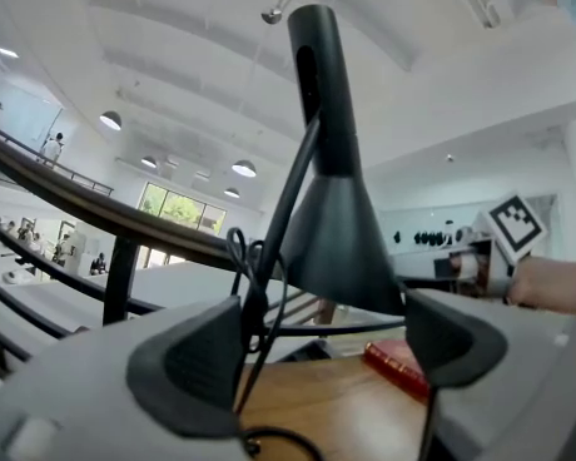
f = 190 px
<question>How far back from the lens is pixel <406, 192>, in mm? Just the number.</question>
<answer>3614</answer>
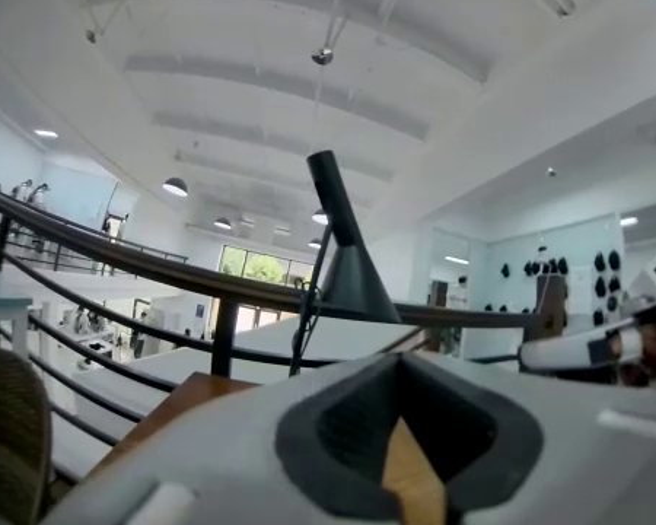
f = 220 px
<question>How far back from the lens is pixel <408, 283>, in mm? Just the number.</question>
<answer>3650</answer>
